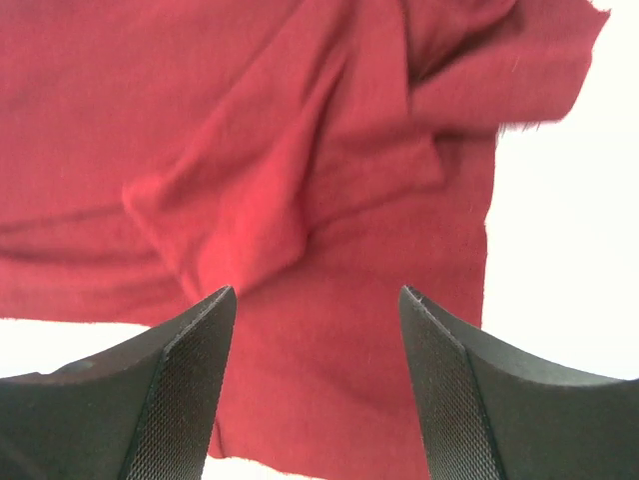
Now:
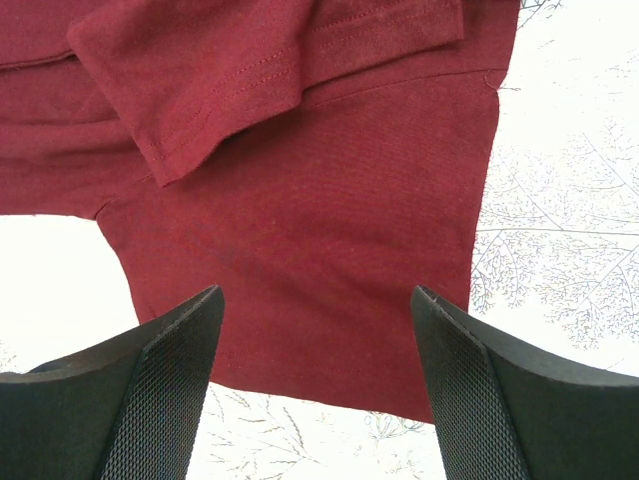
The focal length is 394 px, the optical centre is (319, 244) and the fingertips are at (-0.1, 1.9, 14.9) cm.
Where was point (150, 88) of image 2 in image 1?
[186, 237]
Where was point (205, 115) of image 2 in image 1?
[229, 259]
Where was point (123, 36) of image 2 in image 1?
[162, 200]
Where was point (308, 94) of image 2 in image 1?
[314, 231]
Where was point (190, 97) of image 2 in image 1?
[217, 244]
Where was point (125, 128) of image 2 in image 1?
[169, 266]
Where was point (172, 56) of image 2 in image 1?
[201, 211]
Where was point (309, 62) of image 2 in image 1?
[310, 210]
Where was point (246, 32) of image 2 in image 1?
[255, 195]
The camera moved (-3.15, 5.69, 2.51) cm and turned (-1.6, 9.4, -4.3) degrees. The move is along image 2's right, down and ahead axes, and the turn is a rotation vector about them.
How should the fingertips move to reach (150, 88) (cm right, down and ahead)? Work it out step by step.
Match in image 1: (186, 237)
Lens distortion: small
Without the rotation = (186, 237) rotated by (1.6, -9.4, 4.3) degrees = (110, 212)
Shift in y = 212 − 88 = 124 px
Pixels from centre = 212 − 244 = -32 px
Depth = (focal length × move down − pixels from centre × move ahead) ÷ shift = (394 × 5.69 − (-32) × 2.51) ÷ 124 = (2241.86 − (-80.32)) ÷ 124 = 2322.18 ÷ 124 = 18.7 cm
Right of the camera ≈ -8.2 cm
Down from the camera ≈ -7.5 cm
From the fingertips = (right, down, depth) − fingertips = (-8.2, -7.5, 18.7) − (-0.1, 1.9, 14.9) = (-8.1, -9.4, 3.8) cm
Between the fingers? no
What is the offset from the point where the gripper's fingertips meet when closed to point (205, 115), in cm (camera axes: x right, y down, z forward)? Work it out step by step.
Match in image 1: (229, 259)
Lens distortion: small
Without the rotation = (229, 259) rotated by (1.6, -9.4, 4.3) degrees = (157, 239)
Shift in y = 239 − 115 = 124 px
Pixels from centre = 239 − 244 = -5 px
Depth = (focal length × move down − pixels from centre × move ahead) ÷ shift = (394 × 5.69 − (-5) × 2.51) ÷ 124 = (2241.86 − (-12.55)) ÷ 124 = 2254.41 ÷ 124 = 18.2 cm
Right of the camera = (x − centre x) × depth ÷ focal length = (205 − 319) × 18.2 ÷ 394 = -5.3 cm
Down from the camera = (y − centre y) × depth ÷ focal length = (115 − 244) × 18.2 ÷ 394 = -6.0 cm
From the fingertips = (right, down, depth) − fingertips = (-5.3, -6.0, 18.2) − (-0.1, 1.9, 14.9) = (-5.2, -7.9, 3.3) cm
Between the fingers? no
